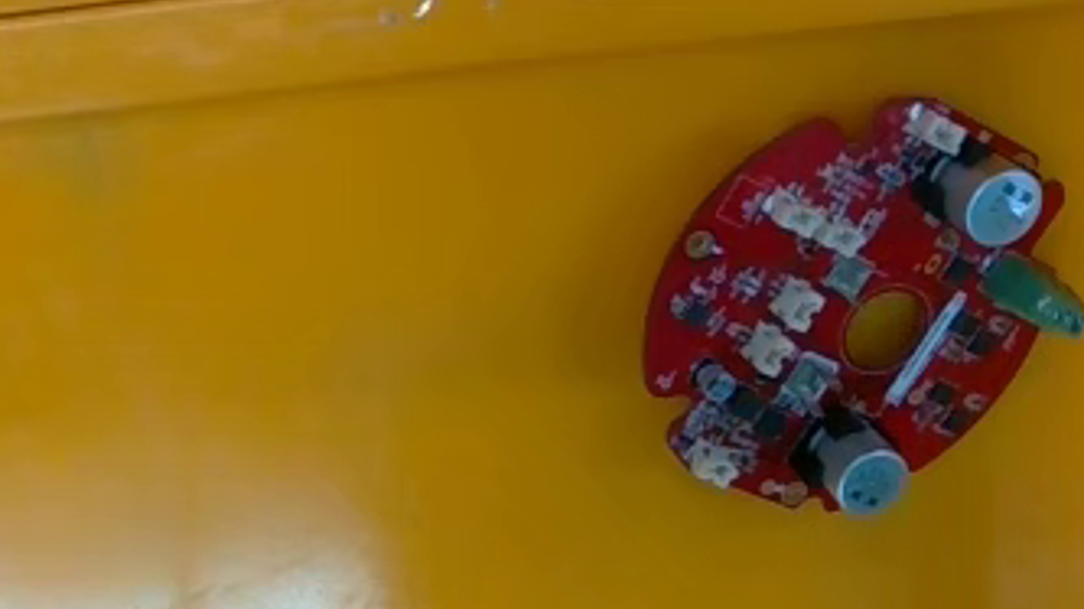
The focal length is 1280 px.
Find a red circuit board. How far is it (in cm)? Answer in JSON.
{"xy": [861, 219], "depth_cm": 25.2}
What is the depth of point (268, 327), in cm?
26.9
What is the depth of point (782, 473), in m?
0.28
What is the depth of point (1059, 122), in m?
0.26
